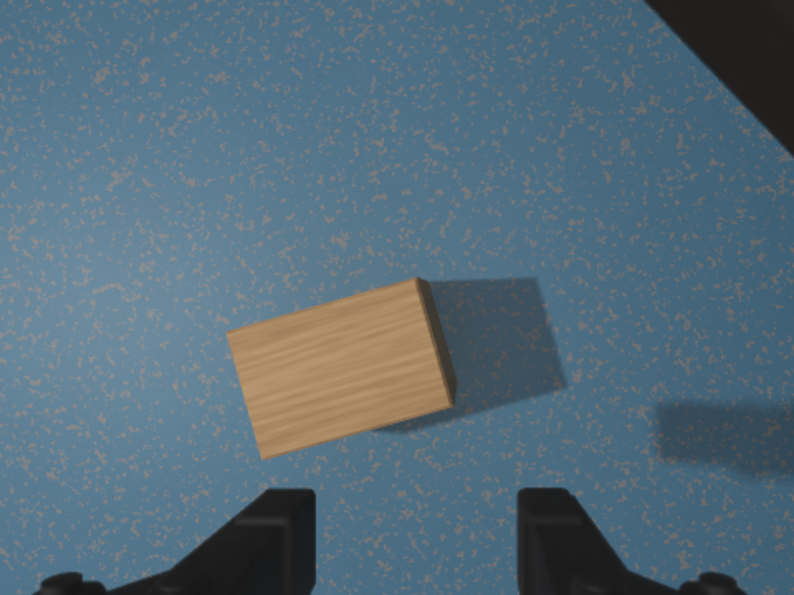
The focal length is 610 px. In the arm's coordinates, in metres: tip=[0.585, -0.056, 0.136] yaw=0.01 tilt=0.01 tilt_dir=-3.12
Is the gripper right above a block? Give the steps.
Block: pixel (344, 367)
Going straight down, the gripper lands at: (446, 411)
Error right in the image ~ -0.031 m
Error up in the image ~ 0.025 m
Image right, in the arm's axes = (cos(yaw), sin(yaw)) = (cos(0.01), sin(0.01)) = (1.000, 0.010)
Image up, in the arm's axes = (-sin(yaw), cos(yaw)) = (-0.010, 1.000)
Move = error right * image right + error up * image up = -0.031 * (1.000, 0.010) + 0.025 * (-0.010, 1.000) = (-0.031, 0.025) m
Target = tip + move = (0.585, -0.056) + (-0.031, 0.025) = (0.554, -0.031) m
Length of the move = sqrt((-0.031)**2 + 0.025**2) = 0.040 m
Lined up (within 0.02 m)? 0.040 >= 0.02, so no
